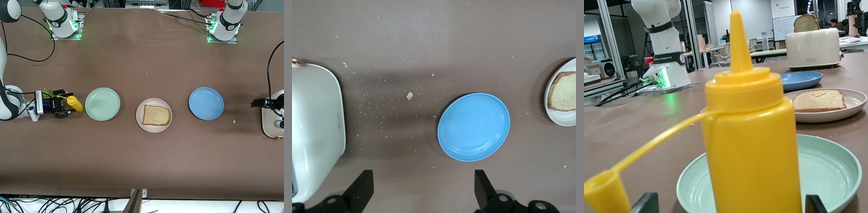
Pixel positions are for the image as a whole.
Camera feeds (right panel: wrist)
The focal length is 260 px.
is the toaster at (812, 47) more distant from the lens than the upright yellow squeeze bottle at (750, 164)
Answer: yes
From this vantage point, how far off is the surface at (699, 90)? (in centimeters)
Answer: about 98cm
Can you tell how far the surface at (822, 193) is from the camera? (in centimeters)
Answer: about 25cm
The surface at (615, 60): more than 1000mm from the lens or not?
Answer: yes
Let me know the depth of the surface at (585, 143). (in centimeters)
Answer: about 57cm
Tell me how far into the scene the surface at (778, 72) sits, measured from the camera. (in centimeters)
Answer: about 115cm
